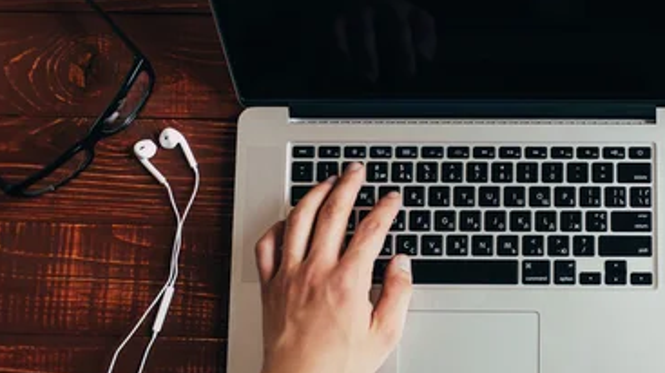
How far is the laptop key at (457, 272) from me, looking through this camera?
104 centimetres.
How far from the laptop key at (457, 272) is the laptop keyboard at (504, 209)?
About 6 centimetres.
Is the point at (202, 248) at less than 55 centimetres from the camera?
No
